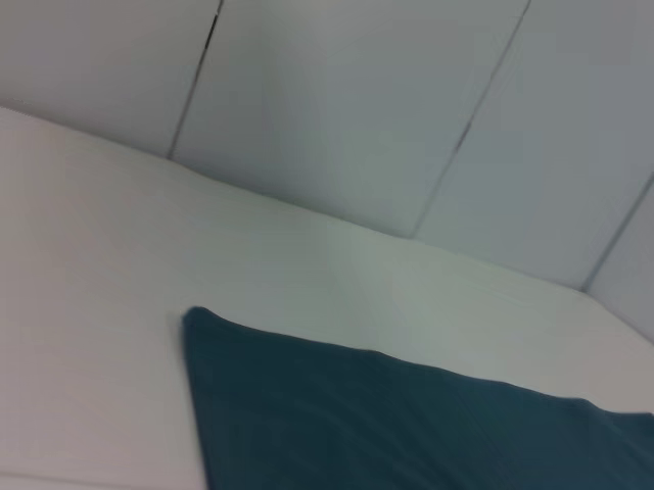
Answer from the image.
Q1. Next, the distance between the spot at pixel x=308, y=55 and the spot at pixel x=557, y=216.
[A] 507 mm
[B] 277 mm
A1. [A] 507 mm

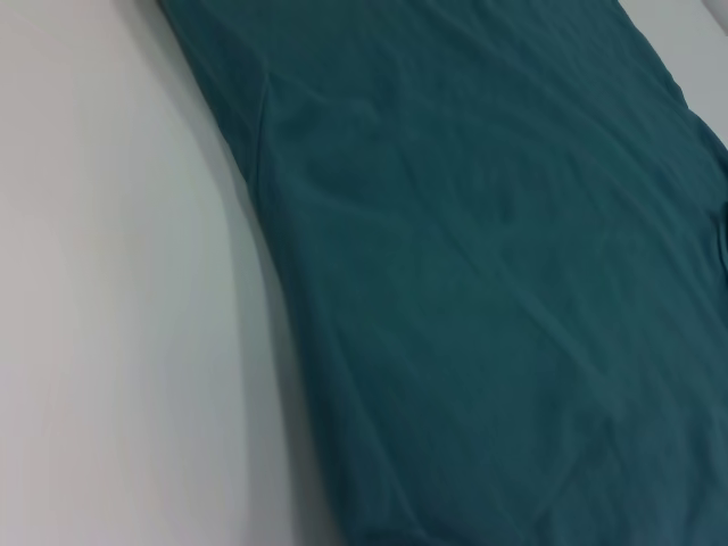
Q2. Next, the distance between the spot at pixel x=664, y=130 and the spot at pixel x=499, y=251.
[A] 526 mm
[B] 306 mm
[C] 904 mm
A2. [B] 306 mm

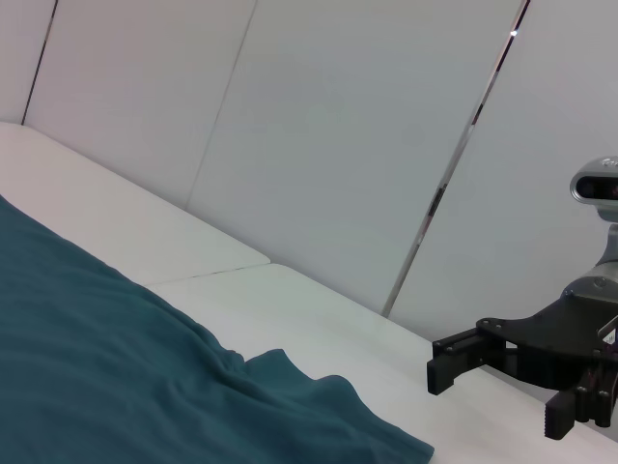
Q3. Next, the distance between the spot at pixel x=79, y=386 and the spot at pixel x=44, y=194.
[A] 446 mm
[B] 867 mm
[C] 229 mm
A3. [A] 446 mm

